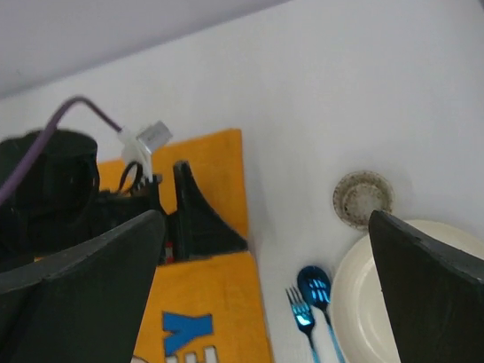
**If air were blown at the plate @ (359, 316) from the outside inward toward the photo's middle, which way would the plate @ (359, 316) be pushed, right or left?**
Left

**Is there more horizontal room between the plate @ (359, 316) and the left edge of the photo than between it and the right edge?**
Yes

